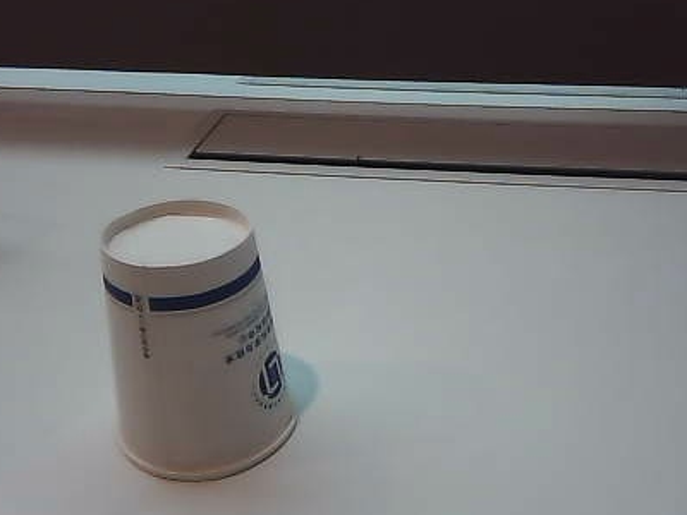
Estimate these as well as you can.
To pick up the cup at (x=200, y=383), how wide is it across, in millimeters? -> That'd be about 58 mm.
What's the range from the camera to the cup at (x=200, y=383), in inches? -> Close to 11.0 in.
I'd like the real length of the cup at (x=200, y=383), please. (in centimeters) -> Probably 10.6 cm.
